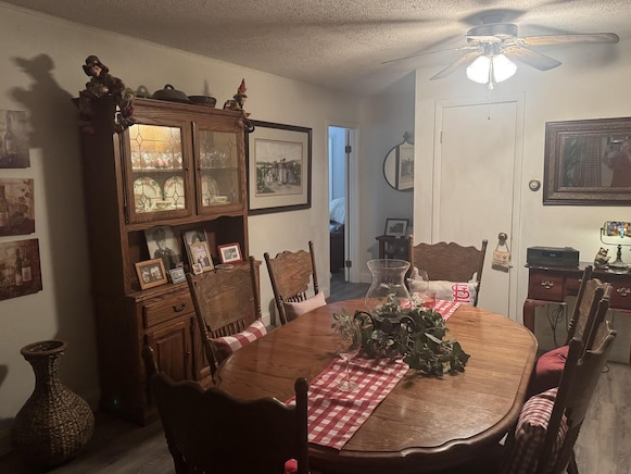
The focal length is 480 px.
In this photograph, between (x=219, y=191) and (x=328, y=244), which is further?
(x=328, y=244)

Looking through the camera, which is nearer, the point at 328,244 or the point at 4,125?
the point at 4,125

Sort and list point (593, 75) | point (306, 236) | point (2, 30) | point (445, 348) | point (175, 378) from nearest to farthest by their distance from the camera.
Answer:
point (445, 348), point (2, 30), point (175, 378), point (593, 75), point (306, 236)

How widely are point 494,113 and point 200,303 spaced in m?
2.89

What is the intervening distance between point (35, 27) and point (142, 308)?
160 centimetres

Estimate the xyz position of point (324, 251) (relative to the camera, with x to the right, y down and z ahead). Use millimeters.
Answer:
(95, 161, 5277)

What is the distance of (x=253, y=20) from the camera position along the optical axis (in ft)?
8.79

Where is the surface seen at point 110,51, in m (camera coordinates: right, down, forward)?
(-1.24, -1.12, 2.88)

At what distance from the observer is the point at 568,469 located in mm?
2015

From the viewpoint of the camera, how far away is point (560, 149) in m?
3.60

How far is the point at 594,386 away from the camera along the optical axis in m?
1.37

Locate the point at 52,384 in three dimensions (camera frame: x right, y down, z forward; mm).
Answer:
(-1326, 742, 2418)

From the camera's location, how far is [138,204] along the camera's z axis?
2777mm

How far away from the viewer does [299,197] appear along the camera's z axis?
4733 millimetres

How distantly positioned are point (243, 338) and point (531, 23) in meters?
2.43

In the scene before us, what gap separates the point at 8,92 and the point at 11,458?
6.16 ft

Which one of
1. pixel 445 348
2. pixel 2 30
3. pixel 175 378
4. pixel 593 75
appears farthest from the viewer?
pixel 593 75

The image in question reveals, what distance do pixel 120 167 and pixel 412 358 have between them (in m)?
1.87

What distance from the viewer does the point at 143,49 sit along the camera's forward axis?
308 centimetres

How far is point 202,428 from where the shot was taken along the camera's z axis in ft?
3.54

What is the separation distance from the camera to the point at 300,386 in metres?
0.96

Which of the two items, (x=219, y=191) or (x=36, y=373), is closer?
(x=36, y=373)

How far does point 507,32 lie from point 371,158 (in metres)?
3.25
